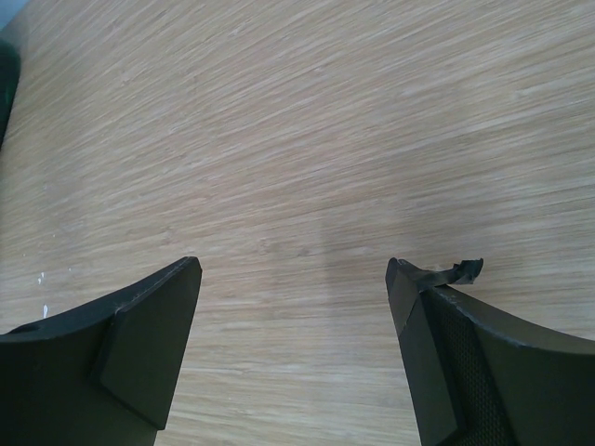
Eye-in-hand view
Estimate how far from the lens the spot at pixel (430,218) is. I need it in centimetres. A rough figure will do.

20 cm, roughly.

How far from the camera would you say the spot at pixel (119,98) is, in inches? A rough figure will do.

Estimated at 15 in.

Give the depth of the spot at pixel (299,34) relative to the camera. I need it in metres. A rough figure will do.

About 0.26 m from the camera.

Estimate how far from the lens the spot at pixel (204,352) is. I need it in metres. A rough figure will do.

The camera is 0.28 m from the spot at pixel (204,352).

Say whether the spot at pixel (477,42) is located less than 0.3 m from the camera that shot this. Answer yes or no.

Yes.

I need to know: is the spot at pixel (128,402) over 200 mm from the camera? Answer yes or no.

No.

